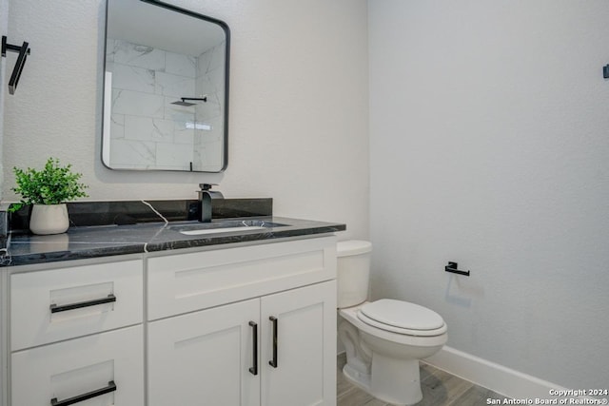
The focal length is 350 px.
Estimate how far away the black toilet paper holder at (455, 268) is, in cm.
200.8
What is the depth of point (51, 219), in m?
1.172
